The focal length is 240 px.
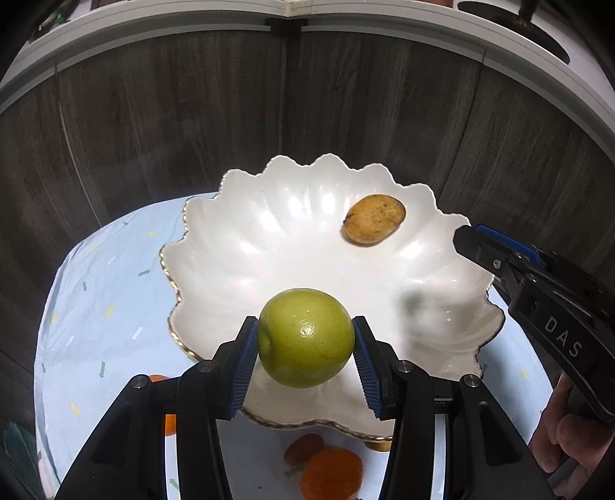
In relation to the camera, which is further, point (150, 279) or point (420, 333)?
point (150, 279)

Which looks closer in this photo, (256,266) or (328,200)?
(256,266)

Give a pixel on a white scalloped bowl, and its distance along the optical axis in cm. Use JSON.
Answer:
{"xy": [292, 246], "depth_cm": 25.4}

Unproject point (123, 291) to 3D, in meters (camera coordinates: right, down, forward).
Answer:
(-0.193, 0.032, 0.194)

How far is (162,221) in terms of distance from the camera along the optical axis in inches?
10.70

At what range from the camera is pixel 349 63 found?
1.005 ft

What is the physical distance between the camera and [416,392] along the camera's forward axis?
0.189 ft

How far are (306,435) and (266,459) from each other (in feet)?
0.115

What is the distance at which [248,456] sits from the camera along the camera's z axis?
120 millimetres

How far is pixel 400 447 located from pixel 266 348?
0.065m

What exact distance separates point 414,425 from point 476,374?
102 mm

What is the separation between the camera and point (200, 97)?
0.309 m

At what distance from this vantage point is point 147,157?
30.2 centimetres

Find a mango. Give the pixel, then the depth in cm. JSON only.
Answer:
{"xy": [375, 224], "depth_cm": 23.7}

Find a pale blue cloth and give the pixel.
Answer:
(100, 308)

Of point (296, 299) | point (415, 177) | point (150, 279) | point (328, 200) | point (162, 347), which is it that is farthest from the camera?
point (415, 177)

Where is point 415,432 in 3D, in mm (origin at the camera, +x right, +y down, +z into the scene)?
(28, 43, 43)

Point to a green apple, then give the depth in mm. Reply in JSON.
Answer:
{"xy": [306, 337], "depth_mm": 86}

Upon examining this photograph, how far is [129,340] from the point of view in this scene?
0.163 metres

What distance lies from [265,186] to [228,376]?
223 millimetres

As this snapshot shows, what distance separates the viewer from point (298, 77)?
0.389 meters
